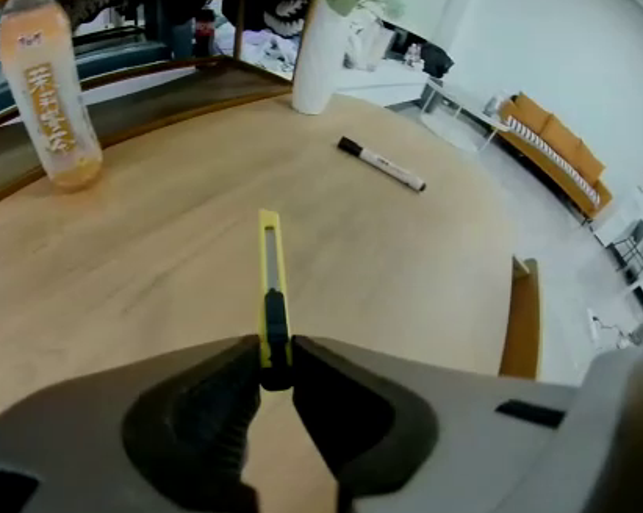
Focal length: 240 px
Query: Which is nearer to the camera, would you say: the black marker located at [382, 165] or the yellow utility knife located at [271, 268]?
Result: The yellow utility knife, I think.
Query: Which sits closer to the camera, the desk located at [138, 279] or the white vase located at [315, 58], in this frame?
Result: the desk
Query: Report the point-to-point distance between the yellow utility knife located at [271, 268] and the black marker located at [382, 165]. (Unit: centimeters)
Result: Roughly 27.5 cm in a straight line.
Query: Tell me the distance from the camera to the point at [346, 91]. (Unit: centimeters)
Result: Close to 108.6 cm.
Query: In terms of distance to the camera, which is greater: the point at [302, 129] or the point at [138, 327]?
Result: The point at [302, 129] is the more distant one.
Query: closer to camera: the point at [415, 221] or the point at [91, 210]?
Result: The point at [91, 210] is nearer.
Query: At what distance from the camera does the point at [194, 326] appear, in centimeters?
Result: It's roughly 15.3 cm from the lens.
